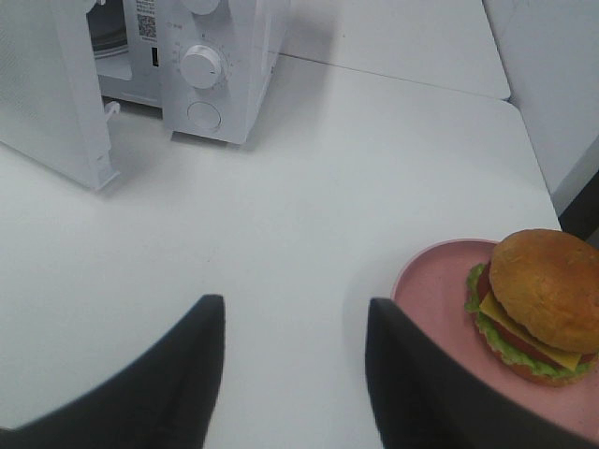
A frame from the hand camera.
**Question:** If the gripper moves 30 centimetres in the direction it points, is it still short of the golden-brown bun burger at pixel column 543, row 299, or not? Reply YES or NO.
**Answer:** NO

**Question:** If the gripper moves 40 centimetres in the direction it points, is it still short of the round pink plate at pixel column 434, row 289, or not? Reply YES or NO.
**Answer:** NO

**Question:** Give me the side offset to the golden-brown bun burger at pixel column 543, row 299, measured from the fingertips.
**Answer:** 18.9 centimetres right

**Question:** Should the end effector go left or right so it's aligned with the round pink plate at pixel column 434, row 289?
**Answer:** right

